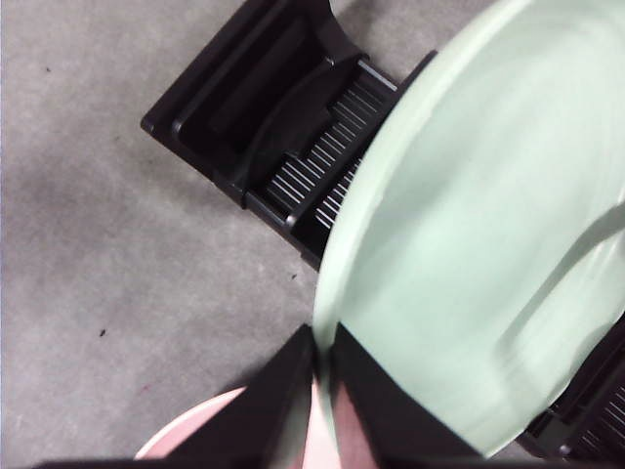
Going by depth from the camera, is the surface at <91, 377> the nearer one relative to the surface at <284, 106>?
No.
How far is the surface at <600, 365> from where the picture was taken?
Around 22.3 cm.
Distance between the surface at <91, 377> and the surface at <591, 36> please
Roughly 29.5 cm.
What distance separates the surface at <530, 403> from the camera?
The camera is 20.0 cm from the surface at <530, 403>.
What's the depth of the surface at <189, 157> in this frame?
I'd say 20.6 cm.
